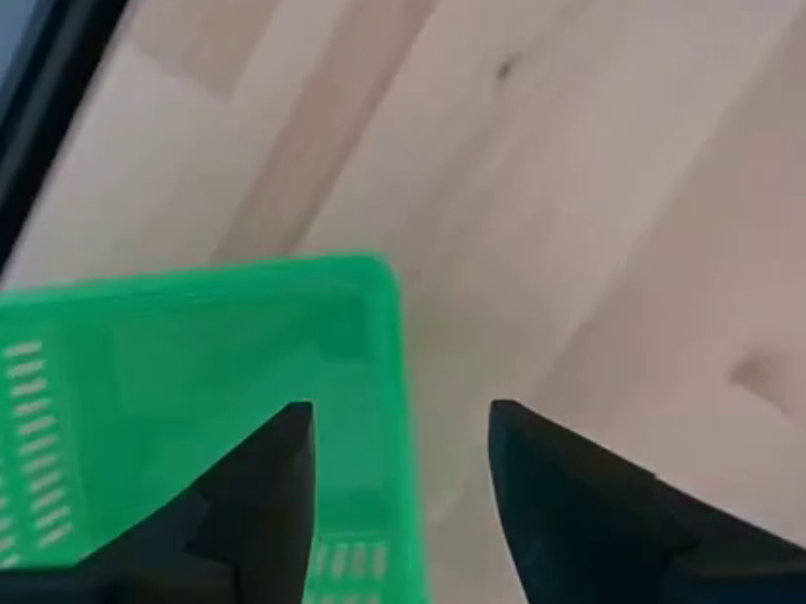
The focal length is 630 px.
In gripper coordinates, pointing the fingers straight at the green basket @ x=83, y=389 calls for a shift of 11 cm left and 4 cm down.
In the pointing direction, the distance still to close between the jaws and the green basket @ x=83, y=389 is 11 cm.
